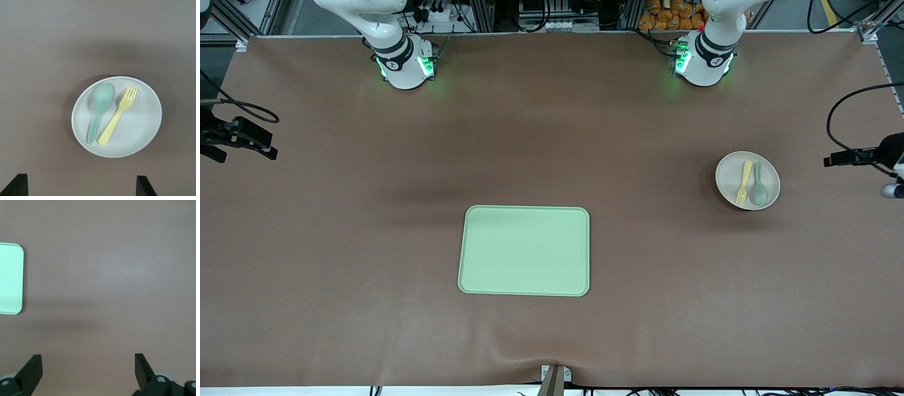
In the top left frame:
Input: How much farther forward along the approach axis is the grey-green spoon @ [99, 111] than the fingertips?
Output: 9.7 inches
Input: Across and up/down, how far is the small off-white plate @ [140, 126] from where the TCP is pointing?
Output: right by 4.8 inches, up by 0.5 inches
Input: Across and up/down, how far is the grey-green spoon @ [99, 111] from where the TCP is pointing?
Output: right by 0.9 inches, up by 2.0 inches
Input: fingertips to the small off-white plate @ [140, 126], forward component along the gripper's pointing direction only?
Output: 11.0 inches
